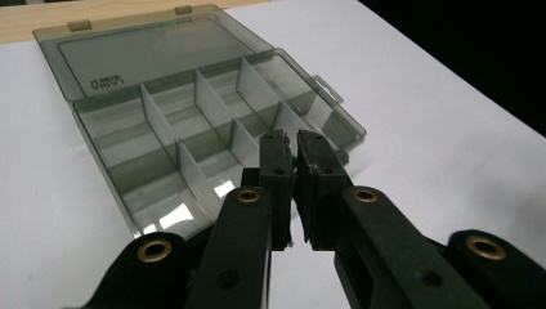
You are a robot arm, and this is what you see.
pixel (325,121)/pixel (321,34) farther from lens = pixel (321,34)
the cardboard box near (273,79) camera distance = not in view
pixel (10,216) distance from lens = 182mm
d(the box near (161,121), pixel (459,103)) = 391mm
